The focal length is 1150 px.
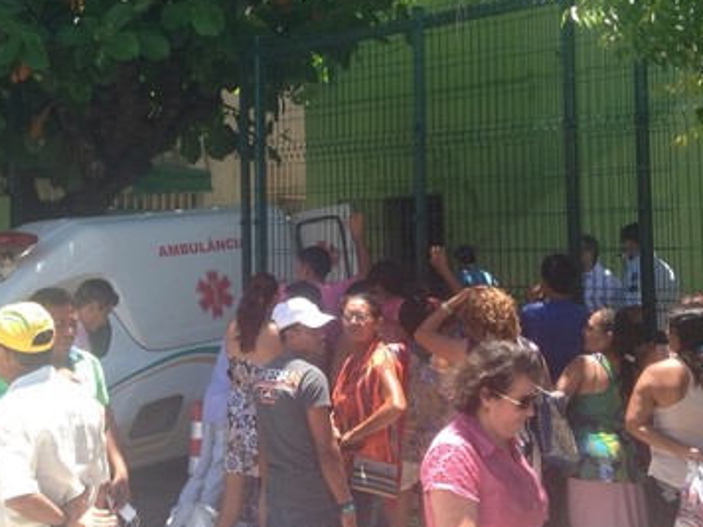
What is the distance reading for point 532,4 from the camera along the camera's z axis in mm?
7054

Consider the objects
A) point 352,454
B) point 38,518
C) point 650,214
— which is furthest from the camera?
point 650,214

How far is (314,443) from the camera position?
500 cm

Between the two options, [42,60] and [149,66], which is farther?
[149,66]

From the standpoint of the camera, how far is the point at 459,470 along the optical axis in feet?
11.5

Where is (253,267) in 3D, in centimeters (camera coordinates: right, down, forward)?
(-79, 3, 925)

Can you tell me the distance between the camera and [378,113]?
8512 mm

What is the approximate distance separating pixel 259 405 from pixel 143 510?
156 inches

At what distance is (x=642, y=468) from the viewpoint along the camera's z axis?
5628 millimetres

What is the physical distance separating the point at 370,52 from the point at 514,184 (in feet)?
5.76

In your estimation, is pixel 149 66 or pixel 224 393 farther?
pixel 149 66

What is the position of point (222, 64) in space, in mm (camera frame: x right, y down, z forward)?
(-1041, -1605, 9159)

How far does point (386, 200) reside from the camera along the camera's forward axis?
841 cm

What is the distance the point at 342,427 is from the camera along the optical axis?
559cm

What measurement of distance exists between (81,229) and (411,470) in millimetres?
3756

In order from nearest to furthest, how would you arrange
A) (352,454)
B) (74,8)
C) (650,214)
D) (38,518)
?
1. (38,518)
2. (352,454)
3. (650,214)
4. (74,8)

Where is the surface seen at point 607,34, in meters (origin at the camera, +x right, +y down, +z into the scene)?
(0.94, -0.84, 4.22)

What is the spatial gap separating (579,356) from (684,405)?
0.63 metres

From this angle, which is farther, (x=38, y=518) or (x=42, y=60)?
(x=42, y=60)

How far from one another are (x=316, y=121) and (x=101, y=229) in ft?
6.13

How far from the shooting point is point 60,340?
5724mm

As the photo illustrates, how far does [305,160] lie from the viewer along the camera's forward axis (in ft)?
29.6

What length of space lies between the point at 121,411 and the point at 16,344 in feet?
14.2
